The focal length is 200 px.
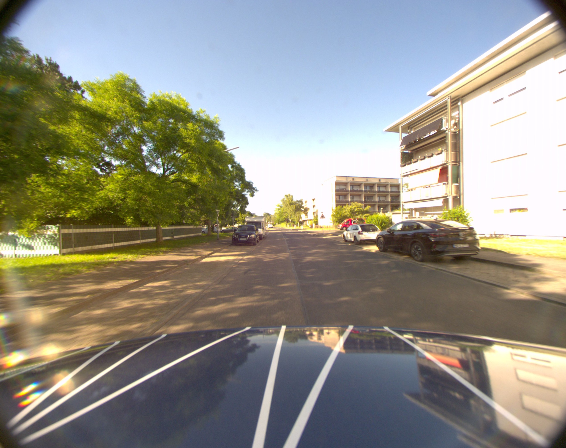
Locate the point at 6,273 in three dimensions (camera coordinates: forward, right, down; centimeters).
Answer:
(668, -931, 158)

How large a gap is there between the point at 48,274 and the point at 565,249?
2040 cm

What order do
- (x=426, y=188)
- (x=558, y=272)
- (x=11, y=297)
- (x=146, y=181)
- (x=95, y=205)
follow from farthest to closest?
(x=426, y=188), (x=146, y=181), (x=95, y=205), (x=558, y=272), (x=11, y=297)

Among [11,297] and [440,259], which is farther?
[440,259]

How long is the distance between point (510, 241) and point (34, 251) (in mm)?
27440

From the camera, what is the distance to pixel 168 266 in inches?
309

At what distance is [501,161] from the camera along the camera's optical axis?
14.6 m

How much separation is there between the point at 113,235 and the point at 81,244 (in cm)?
217

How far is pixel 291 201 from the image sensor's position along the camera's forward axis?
69525mm

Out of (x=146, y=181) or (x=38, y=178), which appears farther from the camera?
(x=146, y=181)

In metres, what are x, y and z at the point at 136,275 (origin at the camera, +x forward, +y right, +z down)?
(6.57, -4.87, 1.63)

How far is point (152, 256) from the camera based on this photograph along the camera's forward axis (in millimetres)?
9952

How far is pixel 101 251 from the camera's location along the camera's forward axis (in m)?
12.2

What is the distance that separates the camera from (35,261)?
30.1 feet

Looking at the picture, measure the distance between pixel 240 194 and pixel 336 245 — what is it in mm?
12582

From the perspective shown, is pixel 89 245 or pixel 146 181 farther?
pixel 89 245

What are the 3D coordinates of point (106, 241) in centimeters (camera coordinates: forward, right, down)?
(1253, -1121, 94)

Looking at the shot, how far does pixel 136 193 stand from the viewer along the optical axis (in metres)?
9.19

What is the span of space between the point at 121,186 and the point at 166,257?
3909 millimetres

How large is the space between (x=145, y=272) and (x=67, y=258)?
6.58 metres

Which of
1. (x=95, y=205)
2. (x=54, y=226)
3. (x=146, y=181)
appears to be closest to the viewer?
(x=95, y=205)

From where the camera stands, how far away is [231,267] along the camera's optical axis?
816 centimetres

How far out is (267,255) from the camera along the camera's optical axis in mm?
11049
